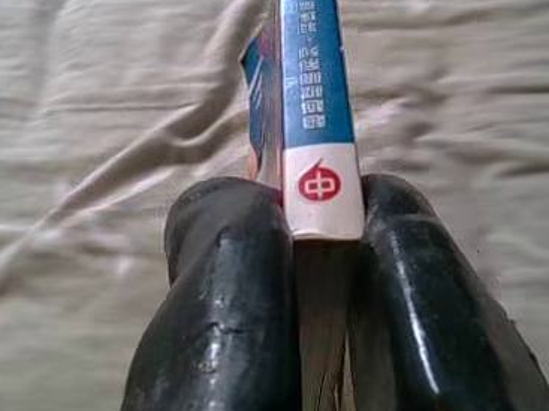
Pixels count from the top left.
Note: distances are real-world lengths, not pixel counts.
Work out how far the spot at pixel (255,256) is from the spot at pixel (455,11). 387 mm.
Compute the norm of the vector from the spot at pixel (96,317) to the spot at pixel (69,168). 110 mm.
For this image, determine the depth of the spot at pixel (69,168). 378 mm.
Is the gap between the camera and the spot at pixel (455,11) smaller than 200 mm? Nope.
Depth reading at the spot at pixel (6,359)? 310 mm.
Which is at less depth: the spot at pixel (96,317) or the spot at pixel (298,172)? The spot at pixel (298,172).
